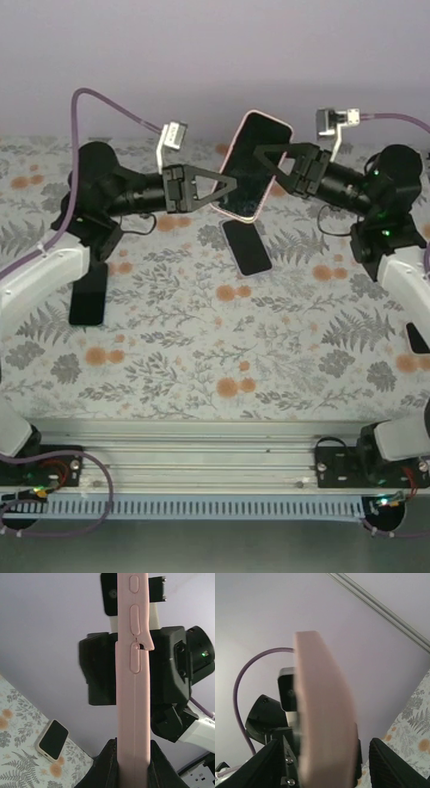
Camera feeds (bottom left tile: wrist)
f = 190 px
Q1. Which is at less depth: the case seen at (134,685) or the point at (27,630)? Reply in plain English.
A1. The case seen at (134,685) is the nearer one.

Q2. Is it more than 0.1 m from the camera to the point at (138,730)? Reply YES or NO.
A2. NO

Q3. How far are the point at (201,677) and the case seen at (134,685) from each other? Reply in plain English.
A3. I get 0.233 m.

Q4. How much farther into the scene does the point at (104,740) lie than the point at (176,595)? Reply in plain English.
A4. Roughly 0.178 m.

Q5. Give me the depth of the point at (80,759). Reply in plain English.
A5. About 0.665 m from the camera.

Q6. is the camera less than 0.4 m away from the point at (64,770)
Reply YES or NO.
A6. NO

